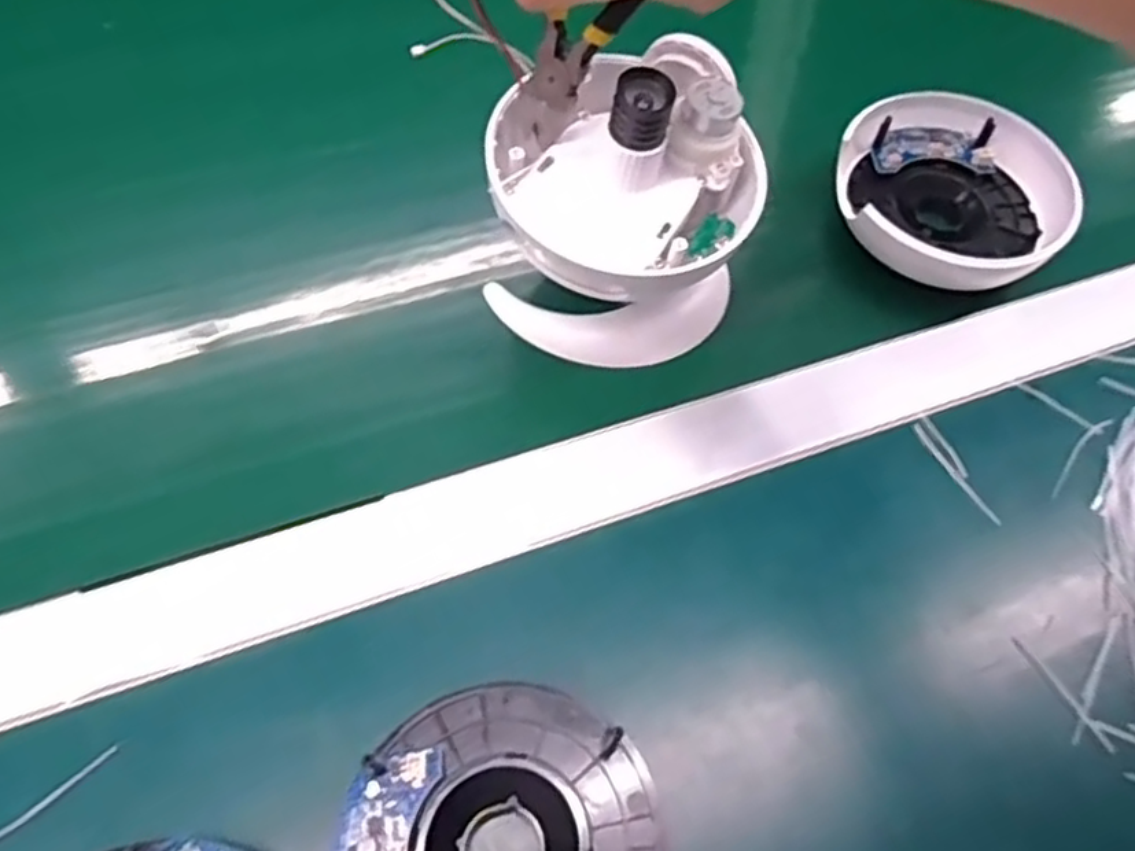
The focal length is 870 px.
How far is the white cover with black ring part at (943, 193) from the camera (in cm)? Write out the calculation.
Opposite edges: (834, 191), (1082, 191)
True size ≈ 12.7 cm
Size in the image = 1082 - 834 = 248 px
Distance from the camera = focal length × true size / size in the image = 870 × 12.7 / 248 = 44.6 cm
